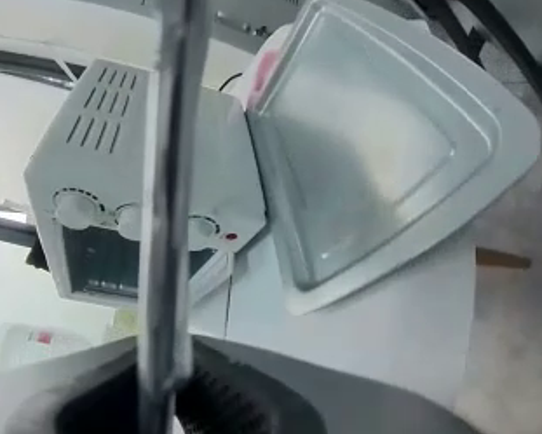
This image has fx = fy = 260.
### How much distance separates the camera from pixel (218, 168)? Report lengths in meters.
Its depth is about 0.291 meters.

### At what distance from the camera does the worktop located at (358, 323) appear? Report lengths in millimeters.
Roughly 208 millimeters from the viewpoint.

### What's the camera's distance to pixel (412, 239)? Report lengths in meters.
That's 0.181 meters.

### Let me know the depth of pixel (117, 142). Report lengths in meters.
Depth: 0.230 meters.

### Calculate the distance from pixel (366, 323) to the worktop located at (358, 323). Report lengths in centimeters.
About 0.7 centimeters, straight-line.

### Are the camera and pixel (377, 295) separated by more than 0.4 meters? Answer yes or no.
no

